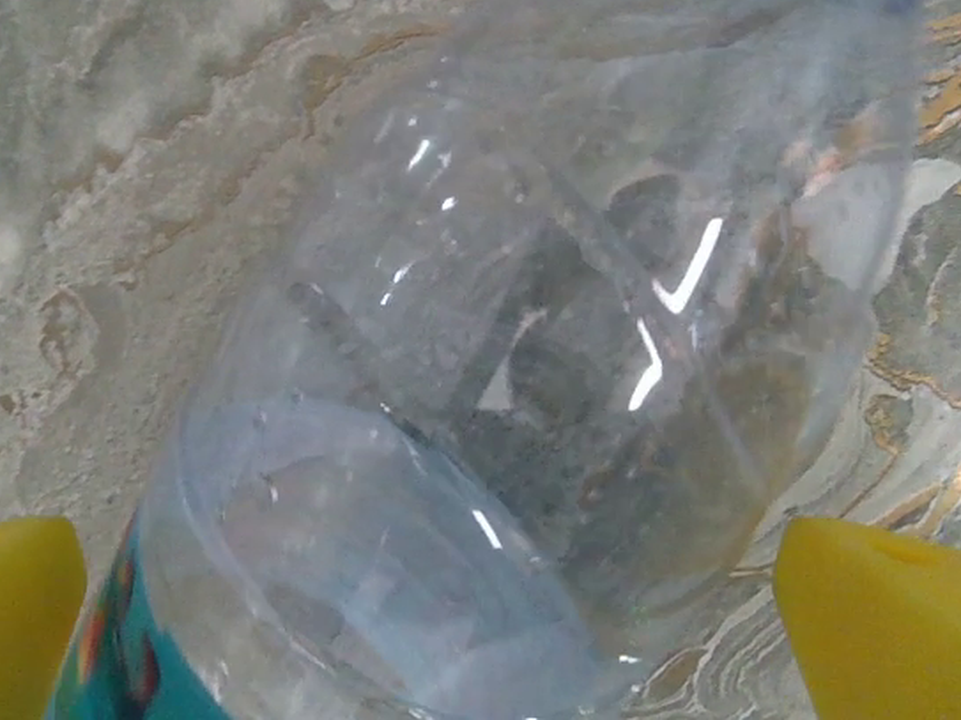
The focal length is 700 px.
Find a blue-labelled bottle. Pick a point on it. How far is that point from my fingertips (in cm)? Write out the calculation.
Where the fingertips would meet: pixel (427, 557), depth ≈ 9.3 cm
Blue-labelled bottle: pixel (556, 329), depth ≈ 12.2 cm
Forward = object depth - fingertip depth = 12.2 - 9.3 = 2.9 cm
Right of the fingertips ≈ 2.3 cm
Down from the fingertips ≈ -2.9 cm
Straight-line distance = √(forward² + right² + down²) = √(2.9² + 2.3² + (-2.9)²) = 4.7 cm
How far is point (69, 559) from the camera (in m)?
0.092
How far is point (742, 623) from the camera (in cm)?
12.8
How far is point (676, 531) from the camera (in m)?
0.125
